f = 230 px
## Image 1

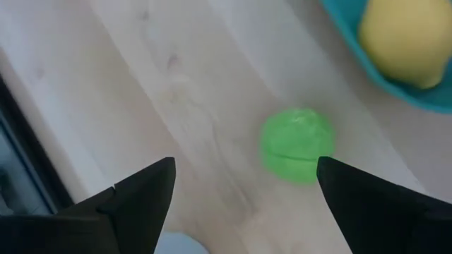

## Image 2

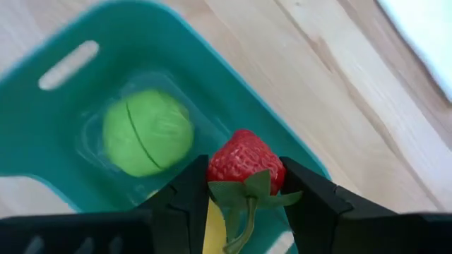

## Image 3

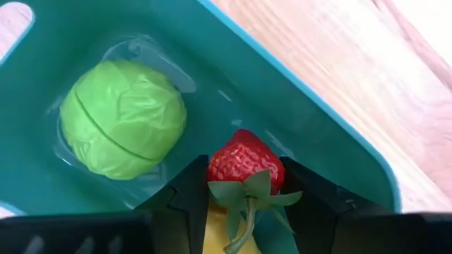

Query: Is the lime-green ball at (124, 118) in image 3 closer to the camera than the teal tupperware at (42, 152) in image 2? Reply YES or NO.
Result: YES
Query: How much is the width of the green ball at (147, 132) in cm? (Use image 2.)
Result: 4.9 centimetres
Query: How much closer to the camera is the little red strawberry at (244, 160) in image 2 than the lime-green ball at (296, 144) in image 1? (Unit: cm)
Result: 5.3 centimetres
